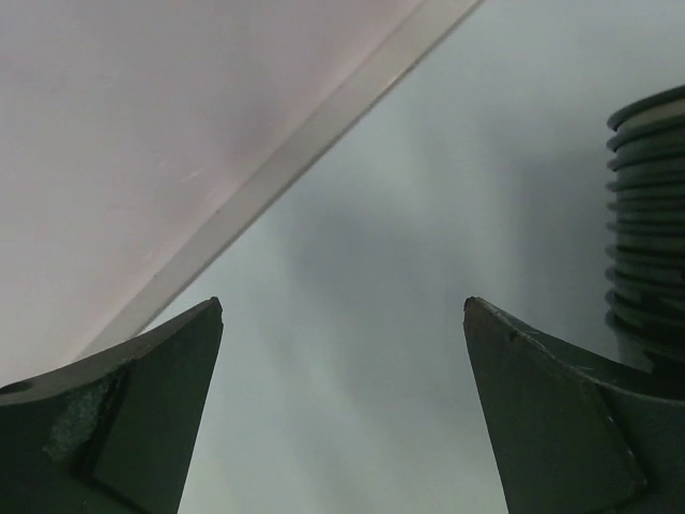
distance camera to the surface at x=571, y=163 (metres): 0.16
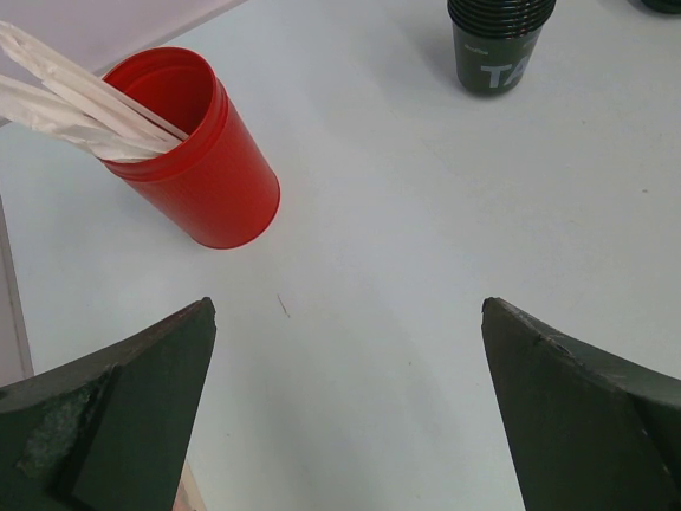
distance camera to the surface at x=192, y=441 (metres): 0.40
